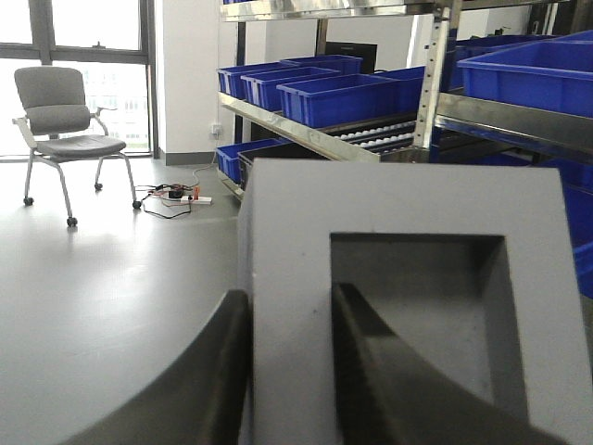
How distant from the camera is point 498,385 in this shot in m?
0.123

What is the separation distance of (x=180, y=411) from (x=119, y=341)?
6.147 feet

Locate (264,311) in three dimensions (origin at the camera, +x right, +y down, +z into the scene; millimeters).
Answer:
(-5, 25, 106)

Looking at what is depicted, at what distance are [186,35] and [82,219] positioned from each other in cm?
179.2

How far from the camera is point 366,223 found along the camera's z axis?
0.115 metres

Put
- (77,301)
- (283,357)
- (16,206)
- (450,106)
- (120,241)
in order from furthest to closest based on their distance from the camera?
(16,206)
(120,241)
(77,301)
(450,106)
(283,357)

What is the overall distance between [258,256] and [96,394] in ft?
5.377

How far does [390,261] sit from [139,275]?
89.04 inches

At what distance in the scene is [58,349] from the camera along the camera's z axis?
1694 millimetres

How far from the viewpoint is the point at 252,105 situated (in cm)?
255.4

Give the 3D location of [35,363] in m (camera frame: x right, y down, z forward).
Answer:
(-0.880, 0.562, 1.614)

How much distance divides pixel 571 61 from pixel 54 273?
2274 millimetres

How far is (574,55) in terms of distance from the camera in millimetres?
1395

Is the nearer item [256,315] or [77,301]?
[256,315]

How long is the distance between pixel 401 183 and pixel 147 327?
190.6 centimetres

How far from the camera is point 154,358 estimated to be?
5.530 feet

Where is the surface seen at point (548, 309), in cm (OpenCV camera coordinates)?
(6.8, 2.7, 12.0)

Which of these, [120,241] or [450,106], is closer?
[450,106]

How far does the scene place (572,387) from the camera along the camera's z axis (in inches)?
4.60

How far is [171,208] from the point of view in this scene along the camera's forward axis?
3084mm

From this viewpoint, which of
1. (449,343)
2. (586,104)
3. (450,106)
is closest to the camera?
(449,343)

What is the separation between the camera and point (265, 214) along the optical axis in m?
0.109

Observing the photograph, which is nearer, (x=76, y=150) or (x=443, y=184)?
(x=443, y=184)
